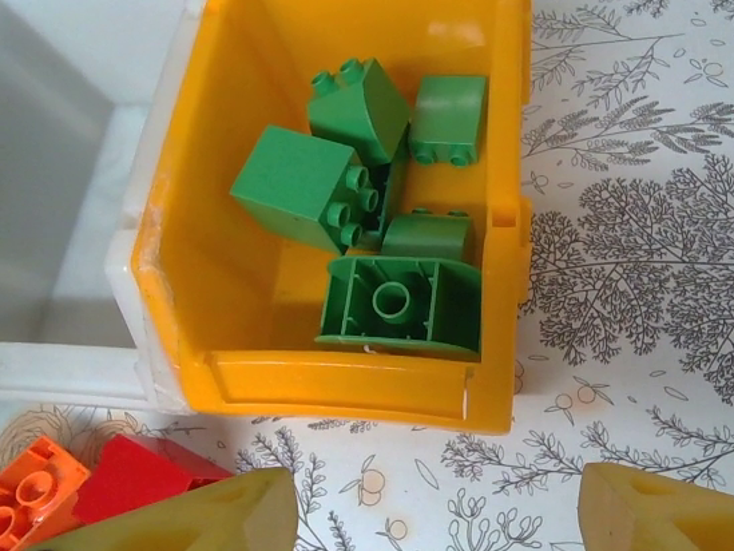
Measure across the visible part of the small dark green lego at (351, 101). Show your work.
Physical size ~ 4.5 cm
Opposite edges: (313, 78), (405, 133)
Size in the image = sqrt((405 - 313)**2 + (133 - 78)**2) = 107 px
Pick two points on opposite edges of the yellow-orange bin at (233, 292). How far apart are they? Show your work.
Physical size ~ 12.3 cm
Opposite edges: (154, 176), (526, 203)
Size in the image = sqrt((526 - 154)**2 + (203 - 176)**2) = 373 px
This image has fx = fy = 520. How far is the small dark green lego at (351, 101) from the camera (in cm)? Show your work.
Depth = focal length * physical size / size in the image = 520 * 4.5 / 107 = 21.9 cm
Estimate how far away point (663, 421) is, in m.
0.196
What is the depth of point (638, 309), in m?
0.212
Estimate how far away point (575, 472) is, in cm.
19.5
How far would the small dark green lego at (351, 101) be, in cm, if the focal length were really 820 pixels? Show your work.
Depth = focal length * physical size / size in the image = 820 * 4.5 / 107 = 34.5 cm
